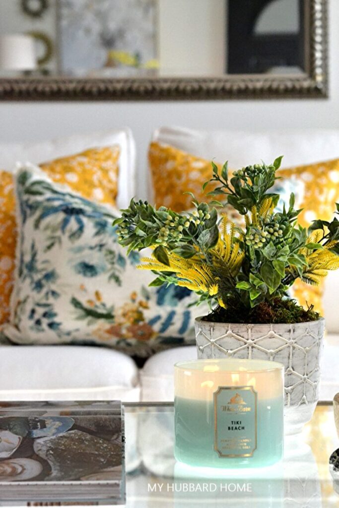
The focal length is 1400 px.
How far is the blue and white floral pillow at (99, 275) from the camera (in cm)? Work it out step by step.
Edges: (10, 308), (206, 308)
Physical span: about 29.1 cm
Span in the image = 206 - 10 = 196 px
Depth = focal length * physical span / span in the image = 1400 * 29.1 / 196 = 207.9 cm
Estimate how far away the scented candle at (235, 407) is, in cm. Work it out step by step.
Edges: (174, 413), (283, 413)
Physical span: about 10.1 cm
Span in the image = 283 - 174 = 109 px
Depth = focal length * physical span / span in the image = 1400 * 10.1 / 109 = 129.7 cm
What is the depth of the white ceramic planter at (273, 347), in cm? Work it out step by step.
Edges: (196, 350), (322, 350)
Physical span: about 12.4 cm
Span in the image = 322 - 196 = 126 px
Depth = focal length * physical span / span in the image = 1400 * 12.4 / 126 = 137.8 cm
